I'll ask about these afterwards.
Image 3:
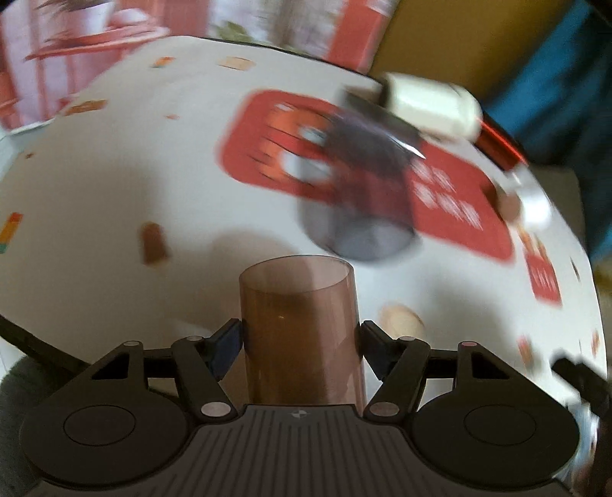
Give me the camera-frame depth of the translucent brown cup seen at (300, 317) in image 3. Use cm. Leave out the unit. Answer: 11.8
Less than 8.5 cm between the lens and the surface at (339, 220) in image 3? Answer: no
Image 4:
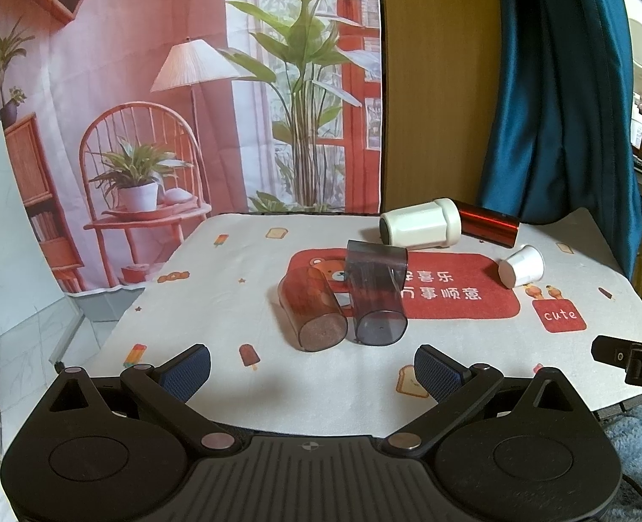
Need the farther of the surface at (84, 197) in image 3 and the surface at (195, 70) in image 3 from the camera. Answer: surface at (195, 70) in image 3
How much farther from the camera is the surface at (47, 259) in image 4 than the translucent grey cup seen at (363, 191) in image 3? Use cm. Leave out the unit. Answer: 64.5
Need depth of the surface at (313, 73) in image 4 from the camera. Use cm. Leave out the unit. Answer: 68.6
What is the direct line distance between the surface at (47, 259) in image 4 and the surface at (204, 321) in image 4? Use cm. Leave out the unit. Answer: 93.4
